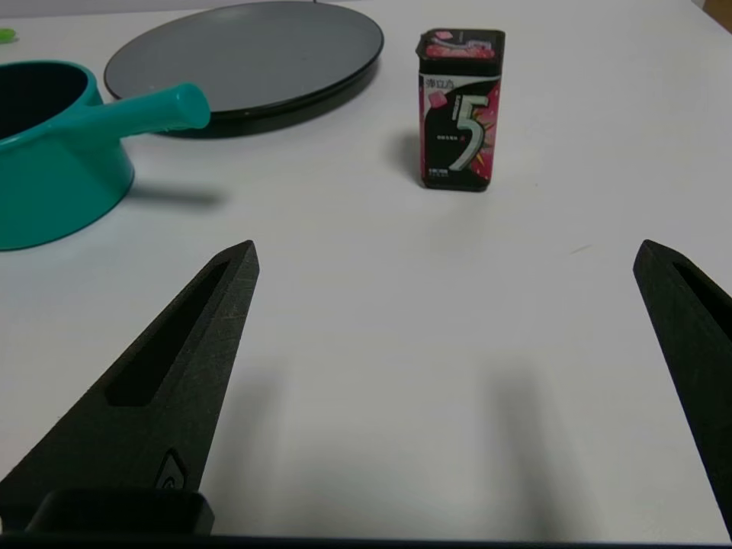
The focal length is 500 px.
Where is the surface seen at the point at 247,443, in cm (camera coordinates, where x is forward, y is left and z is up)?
(18.4, 4.3, -6.2)

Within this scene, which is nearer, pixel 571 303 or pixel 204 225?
pixel 571 303

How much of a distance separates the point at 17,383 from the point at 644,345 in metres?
0.26

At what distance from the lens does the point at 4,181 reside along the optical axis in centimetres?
25.9

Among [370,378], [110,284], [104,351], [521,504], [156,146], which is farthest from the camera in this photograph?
[156,146]

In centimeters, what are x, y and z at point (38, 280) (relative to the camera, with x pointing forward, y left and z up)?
(26.2, 16.5, -0.3)

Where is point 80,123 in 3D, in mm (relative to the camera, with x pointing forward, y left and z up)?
(261, 144, 76)

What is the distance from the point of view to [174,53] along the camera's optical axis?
457 millimetres

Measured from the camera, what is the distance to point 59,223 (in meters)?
0.28

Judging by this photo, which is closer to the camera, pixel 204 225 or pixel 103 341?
pixel 103 341

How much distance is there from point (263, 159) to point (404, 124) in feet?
0.33

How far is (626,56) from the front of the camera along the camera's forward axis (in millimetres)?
409

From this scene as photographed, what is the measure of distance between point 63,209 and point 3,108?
0.11m

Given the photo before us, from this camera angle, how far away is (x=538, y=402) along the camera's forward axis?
0.600ft

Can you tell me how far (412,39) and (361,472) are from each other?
42.5cm

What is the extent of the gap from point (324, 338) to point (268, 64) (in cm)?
30.9

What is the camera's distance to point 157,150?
0.35 meters

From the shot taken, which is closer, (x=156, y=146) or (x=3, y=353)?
(x=3, y=353)

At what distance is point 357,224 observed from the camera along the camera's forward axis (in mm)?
272

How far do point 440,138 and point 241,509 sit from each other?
0.20 meters

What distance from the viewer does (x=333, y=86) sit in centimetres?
35.7

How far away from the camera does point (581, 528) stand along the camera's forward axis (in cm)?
15.0

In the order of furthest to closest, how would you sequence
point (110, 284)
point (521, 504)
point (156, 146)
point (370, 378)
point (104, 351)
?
point (156, 146) → point (110, 284) → point (104, 351) → point (370, 378) → point (521, 504)
